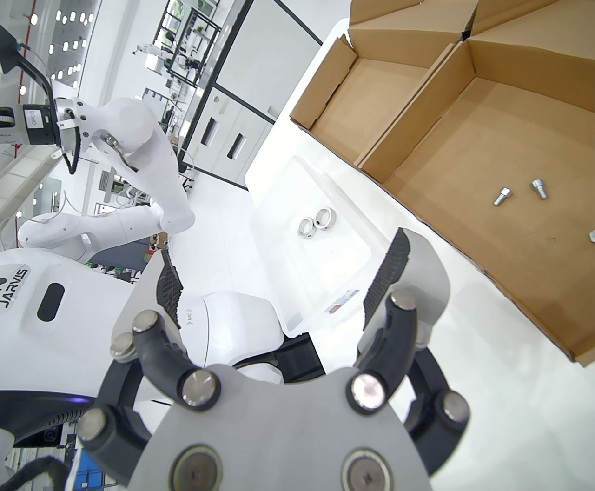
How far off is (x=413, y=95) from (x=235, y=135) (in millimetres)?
846

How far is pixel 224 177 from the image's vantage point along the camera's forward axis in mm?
1122

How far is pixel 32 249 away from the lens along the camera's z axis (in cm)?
37.1

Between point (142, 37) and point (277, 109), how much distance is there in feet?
21.005

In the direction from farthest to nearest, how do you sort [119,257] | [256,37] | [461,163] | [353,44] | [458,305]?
[119,257] > [256,37] > [353,44] > [461,163] > [458,305]

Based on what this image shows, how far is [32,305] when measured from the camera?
30.8 cm

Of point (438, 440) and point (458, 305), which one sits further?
point (458, 305)

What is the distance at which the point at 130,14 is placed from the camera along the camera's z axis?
4528 mm

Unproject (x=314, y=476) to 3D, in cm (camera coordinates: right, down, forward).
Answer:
(0.7, 5.1, 4.4)

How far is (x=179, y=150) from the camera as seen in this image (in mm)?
958

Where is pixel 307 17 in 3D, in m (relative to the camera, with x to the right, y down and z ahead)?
(0.289, -2.460, 2.354)

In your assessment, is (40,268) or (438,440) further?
(40,268)

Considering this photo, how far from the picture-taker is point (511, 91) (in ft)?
0.834

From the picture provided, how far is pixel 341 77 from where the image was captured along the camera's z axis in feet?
1.752

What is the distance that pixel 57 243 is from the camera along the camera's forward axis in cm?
42.4

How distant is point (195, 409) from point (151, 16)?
7399 millimetres

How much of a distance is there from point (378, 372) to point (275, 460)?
0.035 meters

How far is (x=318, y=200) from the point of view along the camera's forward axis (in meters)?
0.511

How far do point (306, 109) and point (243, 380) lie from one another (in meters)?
0.631

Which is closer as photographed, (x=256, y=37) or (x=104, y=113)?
(x=104, y=113)

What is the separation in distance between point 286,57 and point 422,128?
806 millimetres

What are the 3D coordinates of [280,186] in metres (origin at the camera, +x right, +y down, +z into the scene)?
(-0.008, -0.112, 0.500)

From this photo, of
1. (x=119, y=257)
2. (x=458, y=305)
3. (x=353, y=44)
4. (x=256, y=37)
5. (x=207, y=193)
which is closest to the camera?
(x=458, y=305)
